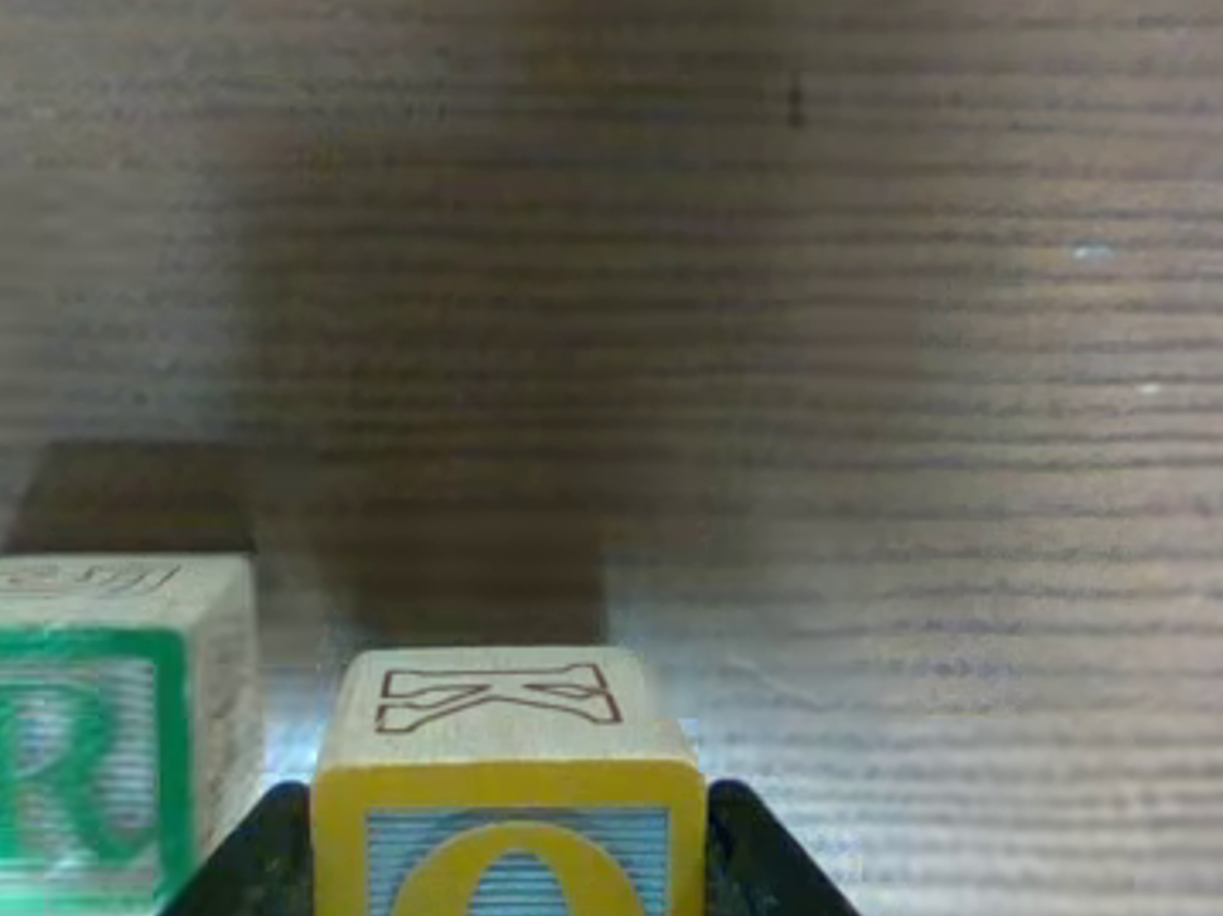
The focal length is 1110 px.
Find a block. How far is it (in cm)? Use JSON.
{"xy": [505, 784], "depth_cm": 8.0}
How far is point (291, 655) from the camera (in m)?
0.130
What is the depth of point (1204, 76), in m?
0.124
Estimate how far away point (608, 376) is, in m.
0.126
